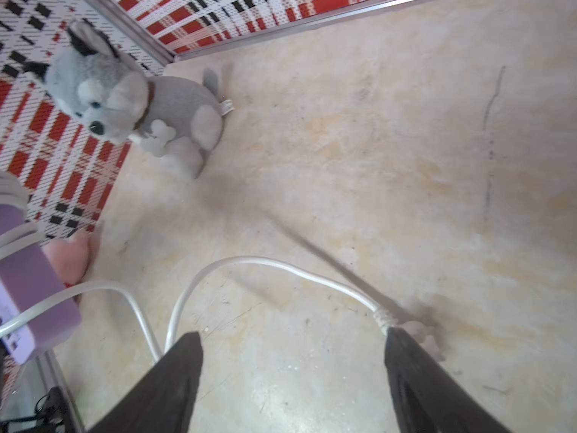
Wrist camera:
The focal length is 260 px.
Would shoving the lavender power strip rightward bring it closer to the middle of the picture?
yes
In this photo, which edge of the lavender power strip faces toward the grey plush husky toy: left or right?
right
If the items were listed from top to bottom as they appear in the image, would the grey plush husky toy come before the lavender power strip?
yes
A helper must lay a rope straight from the camera to one object. Which requires the shortest rope, the lavender power strip or the grey plush husky toy?
the lavender power strip
If the grey plush husky toy were put where the lavender power strip is and the lavender power strip where the grey plush husky toy is, would the lavender power strip be moving away from the camera?
yes
Is a left pan the correct fix for the grey plush husky toy being off-centre?
yes
